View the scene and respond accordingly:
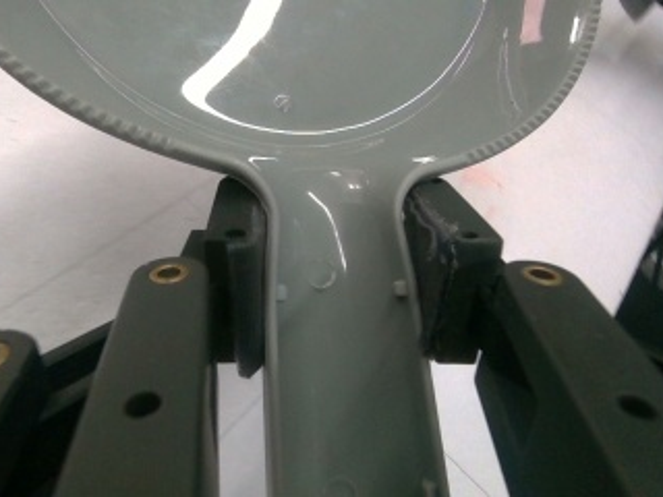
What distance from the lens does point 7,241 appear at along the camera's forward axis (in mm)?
175

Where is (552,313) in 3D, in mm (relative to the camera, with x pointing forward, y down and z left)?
(72, 10, -34)

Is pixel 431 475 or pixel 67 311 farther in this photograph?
pixel 67 311

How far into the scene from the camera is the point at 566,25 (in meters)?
0.136

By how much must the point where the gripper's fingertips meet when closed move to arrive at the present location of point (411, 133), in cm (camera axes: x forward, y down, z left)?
(1.2, -2.6, -2.3)

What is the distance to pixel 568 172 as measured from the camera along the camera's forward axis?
31.3 centimetres

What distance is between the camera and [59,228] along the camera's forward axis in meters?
0.185

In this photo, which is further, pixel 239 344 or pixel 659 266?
pixel 659 266

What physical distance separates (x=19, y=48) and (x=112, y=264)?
114 mm

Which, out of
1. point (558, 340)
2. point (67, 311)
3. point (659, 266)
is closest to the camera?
point (558, 340)

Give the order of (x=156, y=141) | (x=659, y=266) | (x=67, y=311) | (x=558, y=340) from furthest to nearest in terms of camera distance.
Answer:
1. (x=659, y=266)
2. (x=67, y=311)
3. (x=156, y=141)
4. (x=558, y=340)

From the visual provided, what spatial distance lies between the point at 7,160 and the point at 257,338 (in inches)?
7.06

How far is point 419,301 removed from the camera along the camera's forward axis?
9.3cm

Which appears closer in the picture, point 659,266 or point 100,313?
point 100,313

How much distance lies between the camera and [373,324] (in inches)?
3.58

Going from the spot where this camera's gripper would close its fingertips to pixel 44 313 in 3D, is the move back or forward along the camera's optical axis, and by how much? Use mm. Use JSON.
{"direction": "forward", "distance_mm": 59}

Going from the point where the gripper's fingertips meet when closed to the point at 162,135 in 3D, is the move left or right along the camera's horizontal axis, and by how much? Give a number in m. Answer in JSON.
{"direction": "left", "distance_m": 0.032}

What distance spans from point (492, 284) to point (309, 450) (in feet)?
0.149

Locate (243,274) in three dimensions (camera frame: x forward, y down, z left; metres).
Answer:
(0.081, 0.005, 0.016)

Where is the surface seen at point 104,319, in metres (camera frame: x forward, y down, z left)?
(0.172, 0.028, 0.090)

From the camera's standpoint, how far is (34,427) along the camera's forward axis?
0.058m

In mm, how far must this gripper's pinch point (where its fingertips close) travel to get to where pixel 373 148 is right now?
25

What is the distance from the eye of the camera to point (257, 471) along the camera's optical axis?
0.536ft

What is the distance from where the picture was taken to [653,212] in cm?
32.2

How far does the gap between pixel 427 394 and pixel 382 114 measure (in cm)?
7.3

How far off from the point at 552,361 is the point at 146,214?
0.183 meters

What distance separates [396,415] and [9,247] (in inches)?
6.76
